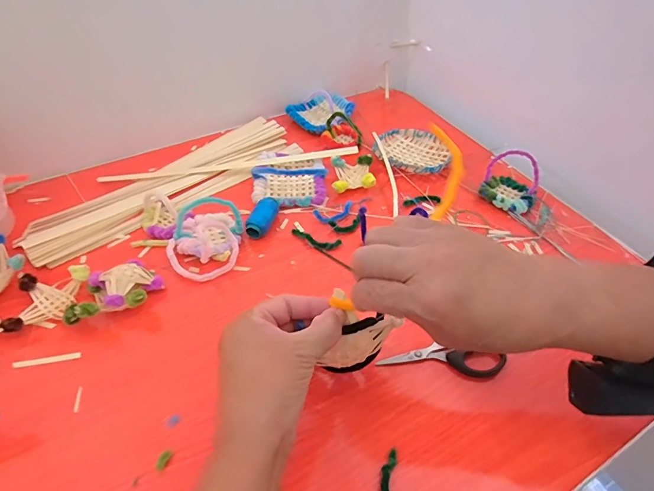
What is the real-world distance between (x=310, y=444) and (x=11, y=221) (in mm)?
439

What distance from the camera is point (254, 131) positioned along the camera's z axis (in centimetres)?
61.2

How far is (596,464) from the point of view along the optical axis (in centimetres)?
31.7

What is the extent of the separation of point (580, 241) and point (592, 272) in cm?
27.3

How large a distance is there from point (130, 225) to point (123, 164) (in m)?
0.14

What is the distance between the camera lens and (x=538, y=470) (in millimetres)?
315

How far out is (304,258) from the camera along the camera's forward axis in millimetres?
457

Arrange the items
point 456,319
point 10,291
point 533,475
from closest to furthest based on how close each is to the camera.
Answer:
1. point 456,319
2. point 533,475
3. point 10,291

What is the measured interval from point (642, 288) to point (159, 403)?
0.36 meters

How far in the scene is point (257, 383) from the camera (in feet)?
0.82

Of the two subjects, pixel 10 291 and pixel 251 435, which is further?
pixel 10 291

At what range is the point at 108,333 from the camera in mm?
394

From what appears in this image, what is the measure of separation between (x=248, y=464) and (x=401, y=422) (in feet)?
0.50

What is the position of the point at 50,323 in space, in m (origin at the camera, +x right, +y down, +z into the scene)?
(-0.269, 0.076, 0.397)

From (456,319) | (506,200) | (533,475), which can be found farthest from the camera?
(506,200)

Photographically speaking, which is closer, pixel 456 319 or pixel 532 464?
pixel 456 319

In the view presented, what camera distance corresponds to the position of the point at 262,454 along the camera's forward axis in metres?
0.24

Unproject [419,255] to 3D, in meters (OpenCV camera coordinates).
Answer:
(0.054, 0.006, 0.239)

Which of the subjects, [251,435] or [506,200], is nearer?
[251,435]

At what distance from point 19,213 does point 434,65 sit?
64.6 cm

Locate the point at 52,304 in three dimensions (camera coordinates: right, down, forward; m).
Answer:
(-0.275, 0.059, 0.408)

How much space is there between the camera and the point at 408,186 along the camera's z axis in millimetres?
552

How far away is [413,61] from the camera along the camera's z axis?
72.7 cm
